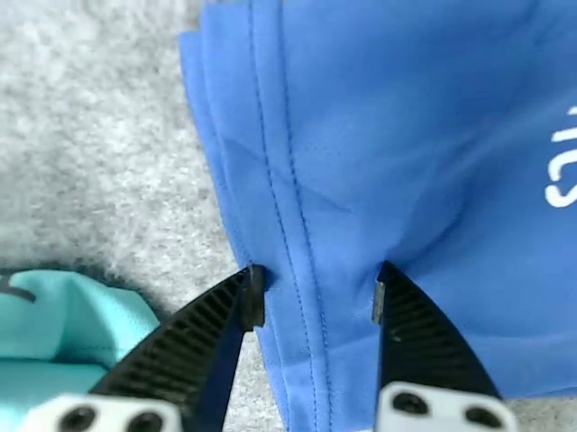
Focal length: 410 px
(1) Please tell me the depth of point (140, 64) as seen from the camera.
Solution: It's about 10.0 cm away.
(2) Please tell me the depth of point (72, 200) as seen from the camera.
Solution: It's about 11.9 cm away.
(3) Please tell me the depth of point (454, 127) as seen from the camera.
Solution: It's about 11.4 cm away.
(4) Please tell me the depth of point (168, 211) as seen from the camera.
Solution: It's about 12.3 cm away.
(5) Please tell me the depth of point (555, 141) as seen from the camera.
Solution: It's about 11.7 cm away.
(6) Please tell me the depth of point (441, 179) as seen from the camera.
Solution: It's about 12.1 cm away.
